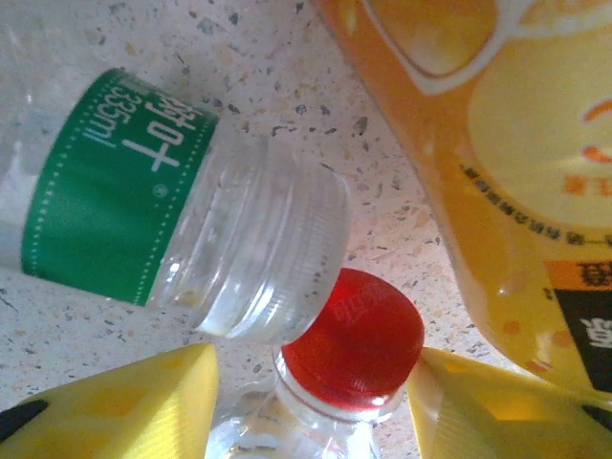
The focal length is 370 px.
As far as I can tell, the point at 422,239 is 11cm from the camera.
The red-cap bottle seen at 351,337 has a depth from the camera of 8cm.
The green-label bottle seen at 115,192 sits 5cm from the camera.
The range from the camera to the point at 202,408 is 8cm.
From where the picture was taken, the point at 101,411 is about 6cm away.
The point at 384,315 is at a depth of 8cm.
